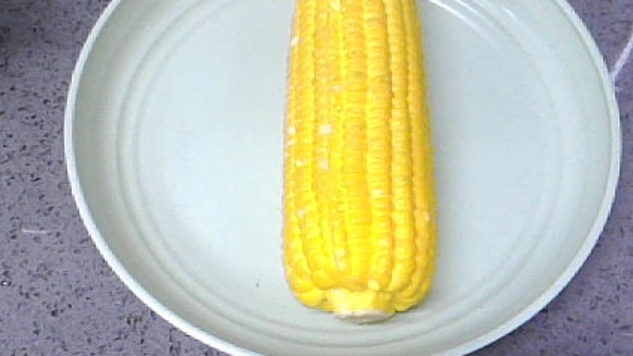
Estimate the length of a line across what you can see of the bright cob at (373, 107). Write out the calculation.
True span ≈ 4.6 cm
Opposite edges: (288, 107), (427, 107)
Apparent span = 427 − 288 = 139 px
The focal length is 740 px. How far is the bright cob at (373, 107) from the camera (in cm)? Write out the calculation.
Depth = focal length × true span ÷ apparent span = 740 × 4.6 ÷ 139 = 24.5 cm
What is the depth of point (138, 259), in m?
0.25
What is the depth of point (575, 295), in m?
0.26
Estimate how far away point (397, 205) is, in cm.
22.7
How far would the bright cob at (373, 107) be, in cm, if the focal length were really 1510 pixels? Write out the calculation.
Depth = focal length × true span ÷ apparent span = 1510 × 4.6 ÷ 139 = 50.0 cm
